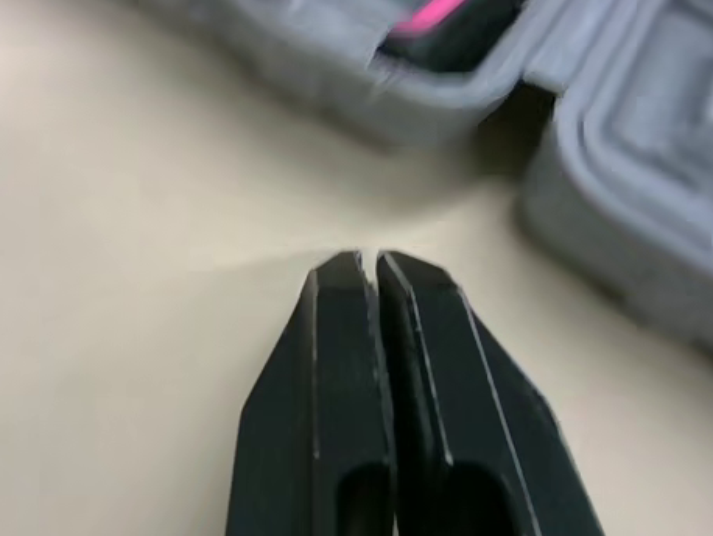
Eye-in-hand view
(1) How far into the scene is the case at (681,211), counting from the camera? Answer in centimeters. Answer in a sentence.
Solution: The depth of the case at (681,211) is 9.4 cm.
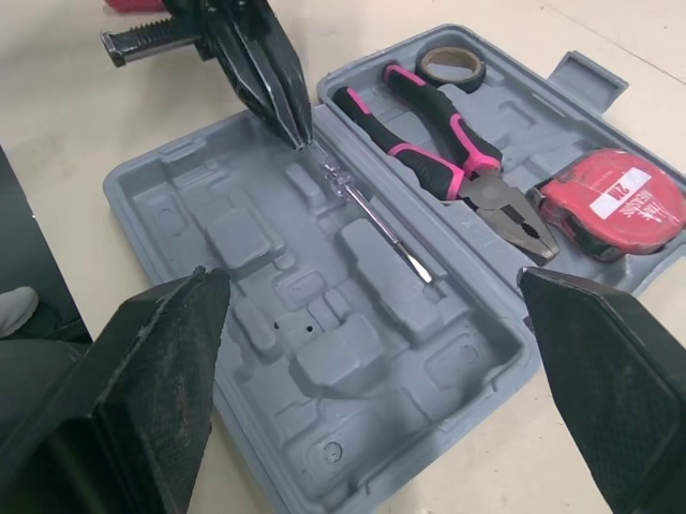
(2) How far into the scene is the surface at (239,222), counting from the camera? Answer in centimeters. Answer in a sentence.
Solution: The depth of the surface at (239,222) is 19.7 cm.
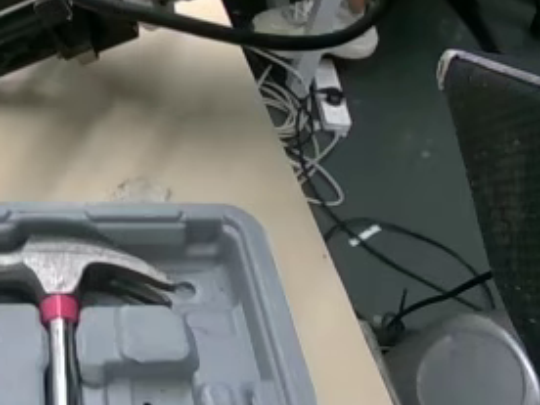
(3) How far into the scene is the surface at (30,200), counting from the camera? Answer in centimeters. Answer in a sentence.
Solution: The depth of the surface at (30,200) is 25.0 cm.
